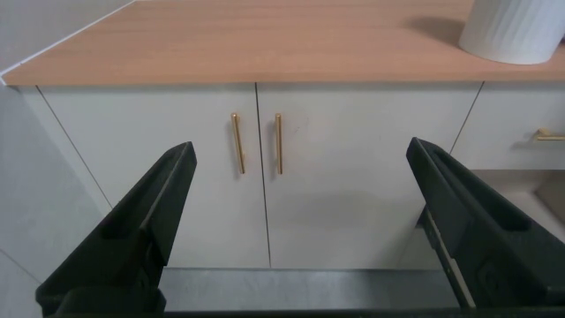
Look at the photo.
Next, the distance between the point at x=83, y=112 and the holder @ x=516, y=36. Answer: About 0.774 m
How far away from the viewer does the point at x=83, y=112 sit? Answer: About 0.543 m
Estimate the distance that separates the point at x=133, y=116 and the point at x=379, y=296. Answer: About 0.957 m
